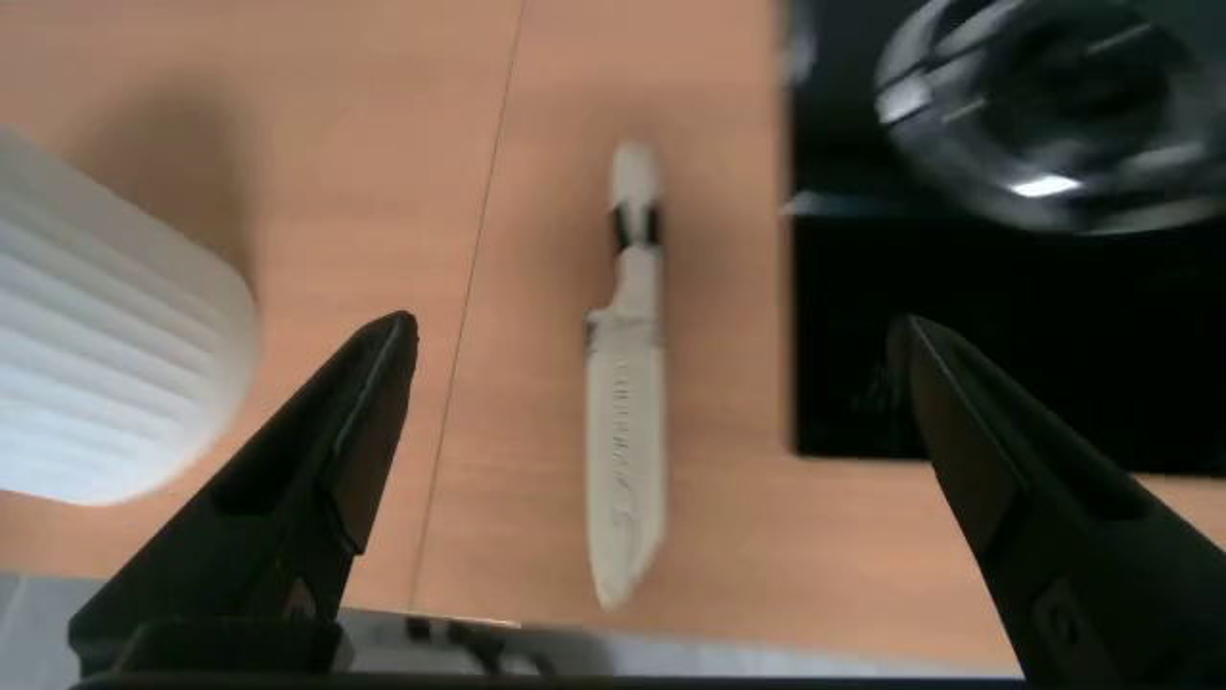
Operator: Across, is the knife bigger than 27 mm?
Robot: yep
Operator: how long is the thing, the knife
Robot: 267 mm, roughly.
